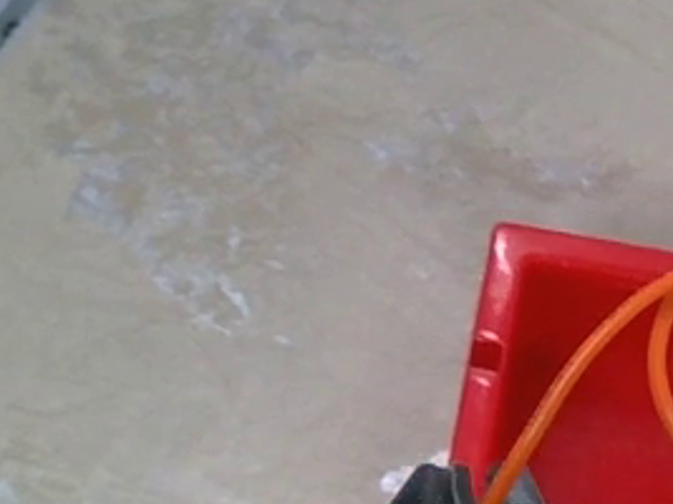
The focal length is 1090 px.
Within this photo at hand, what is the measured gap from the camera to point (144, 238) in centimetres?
36.7

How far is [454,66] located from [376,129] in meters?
0.035

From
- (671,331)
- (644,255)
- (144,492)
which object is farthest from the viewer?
(144,492)

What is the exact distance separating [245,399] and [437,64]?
130mm

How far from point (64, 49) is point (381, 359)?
0.510 ft

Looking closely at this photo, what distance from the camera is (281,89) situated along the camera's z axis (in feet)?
1.241

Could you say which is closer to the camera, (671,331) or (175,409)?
(671,331)

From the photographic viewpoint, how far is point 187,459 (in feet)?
1.119

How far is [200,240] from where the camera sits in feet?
1.194

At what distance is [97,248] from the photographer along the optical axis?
368mm

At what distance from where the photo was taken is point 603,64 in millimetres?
366

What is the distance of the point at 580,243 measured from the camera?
26.4cm

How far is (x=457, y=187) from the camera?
14.09 inches

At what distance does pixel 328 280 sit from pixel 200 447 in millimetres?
65

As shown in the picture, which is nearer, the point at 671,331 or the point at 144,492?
the point at 671,331

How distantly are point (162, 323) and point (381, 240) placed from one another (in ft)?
0.242

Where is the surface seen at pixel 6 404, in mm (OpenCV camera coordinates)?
(-99, 47, 355)

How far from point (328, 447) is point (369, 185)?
0.285 feet

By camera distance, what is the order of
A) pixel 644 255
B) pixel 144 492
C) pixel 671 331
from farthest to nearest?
pixel 144 492 > pixel 671 331 > pixel 644 255

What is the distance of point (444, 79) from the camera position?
0.372m

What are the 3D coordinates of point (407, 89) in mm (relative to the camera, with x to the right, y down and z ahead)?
(25, -55, 372)

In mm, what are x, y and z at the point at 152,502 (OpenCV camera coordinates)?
(-54, 76, 338)
